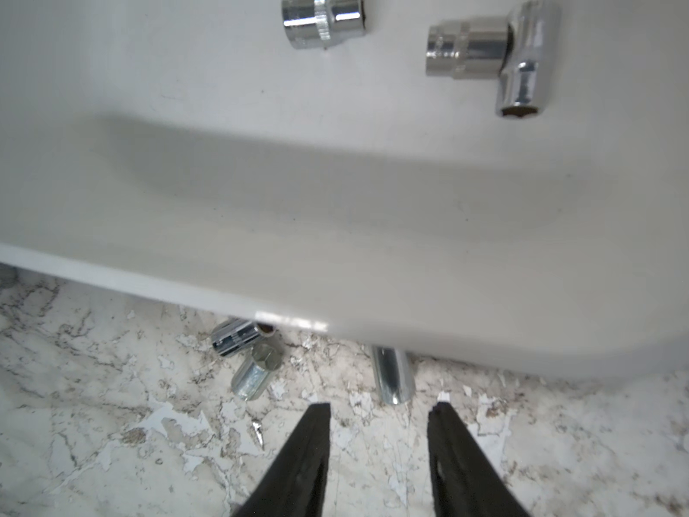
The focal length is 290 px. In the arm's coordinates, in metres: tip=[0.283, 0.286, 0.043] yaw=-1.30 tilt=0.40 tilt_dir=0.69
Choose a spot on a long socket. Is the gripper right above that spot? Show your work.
Long socket: pixel (392, 374)
Where the gripper would land: (386, 369)
Error right in the image ≈ 0.002 m
Error up in the image ≈ -0.003 m
Image right, in the arm's axes = (cos(yaw), sin(yaw)) = (cos(-1.30), sin(-1.30)) = (0.267, -0.964)
Image up, in the arm's axes = (-sin(yaw), cos(yaw)) = (0.964, 0.267)
Move = error right · image right + error up · image up = 0.002 · (0.267, -0.964) + (-0.003) · (0.964, 0.267) = (-0.002, -0.003) m
Target = tip + move = (0.283, 0.286) + (-0.002, -0.003) = (0.281, 0.283) m
Length of the move = √((-0.002)² + (-0.003)²) = 0.004 m
Lined up (within 0.02 m)? 0.004 < 0.02, so yes
